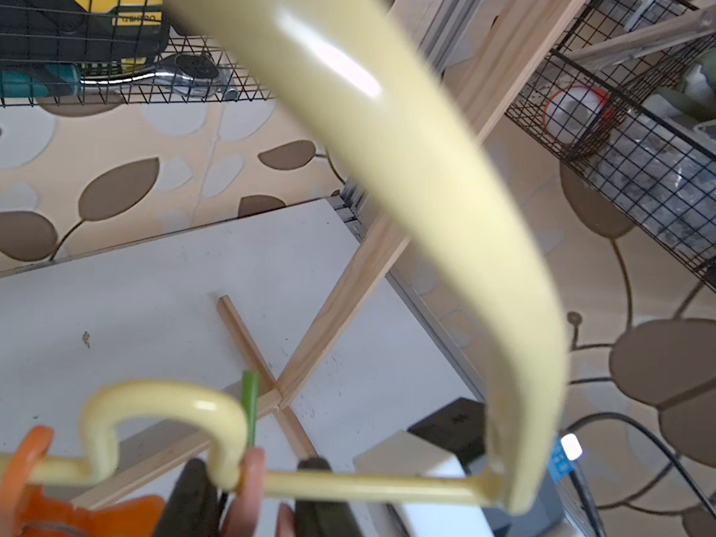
Measured from the camera, point (321, 256) is 66.8 cm away.
Measured from the camera, point (507, 56) is 23.5 cm away.
Measured from the camera, point (92, 137) is 39.4 cm away.
Measured from the camera, point (413, 361) is 63.0 cm away.
Measured from the camera, point (524, 32) is 22.8 cm away.
Measured from the camera, point (176, 522) is 7.0 cm away.
